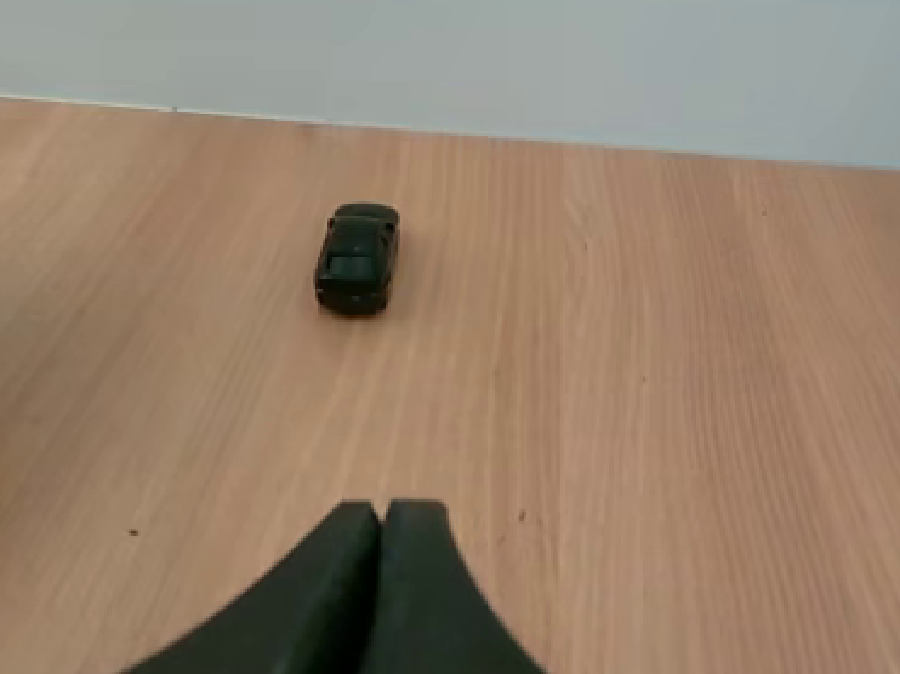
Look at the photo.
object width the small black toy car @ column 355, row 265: 2.8 cm
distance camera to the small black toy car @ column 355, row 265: 35.5 cm
